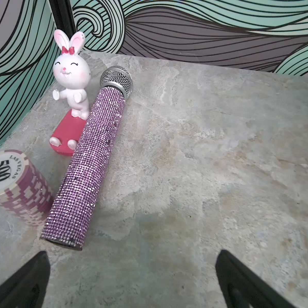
Distance from the claw tips to the mic at [87, 160] is estimated at 108 millimetres.
